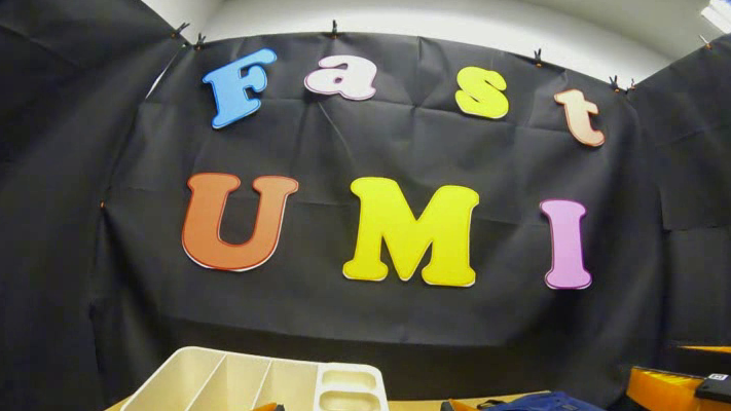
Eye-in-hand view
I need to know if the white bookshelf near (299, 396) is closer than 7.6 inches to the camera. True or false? false
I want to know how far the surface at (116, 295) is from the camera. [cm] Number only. 63.6
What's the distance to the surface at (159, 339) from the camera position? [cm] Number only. 62.1
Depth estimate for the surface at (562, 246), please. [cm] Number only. 76.8
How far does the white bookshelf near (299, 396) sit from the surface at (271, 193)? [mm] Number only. 537
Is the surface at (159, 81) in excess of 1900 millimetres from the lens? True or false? false
